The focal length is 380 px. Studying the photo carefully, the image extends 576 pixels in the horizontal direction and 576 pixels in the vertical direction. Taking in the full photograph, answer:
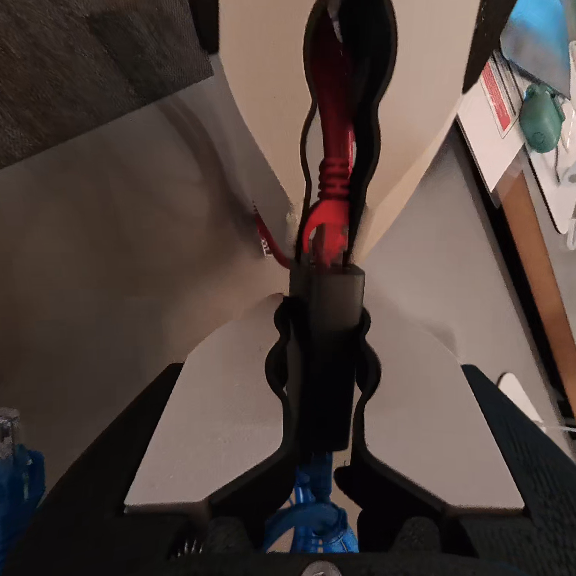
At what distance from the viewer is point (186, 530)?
6.0 cm

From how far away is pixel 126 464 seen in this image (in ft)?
0.230

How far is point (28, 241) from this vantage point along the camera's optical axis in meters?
0.185

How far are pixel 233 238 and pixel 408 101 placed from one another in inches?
6.15

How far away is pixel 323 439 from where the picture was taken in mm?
115

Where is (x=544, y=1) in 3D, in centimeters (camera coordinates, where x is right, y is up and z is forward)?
(26.9, 29.3, 39.7)

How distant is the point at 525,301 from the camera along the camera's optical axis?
48.3 cm

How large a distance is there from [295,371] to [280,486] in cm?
4.8

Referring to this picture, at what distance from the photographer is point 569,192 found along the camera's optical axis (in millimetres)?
461

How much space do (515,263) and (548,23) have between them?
25.6 centimetres

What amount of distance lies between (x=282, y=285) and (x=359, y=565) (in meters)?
0.217

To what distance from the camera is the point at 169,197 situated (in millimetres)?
224

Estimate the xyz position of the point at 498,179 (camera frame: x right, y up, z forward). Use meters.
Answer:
(0.203, 0.101, 0.354)

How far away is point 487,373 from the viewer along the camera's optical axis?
1.352 feet
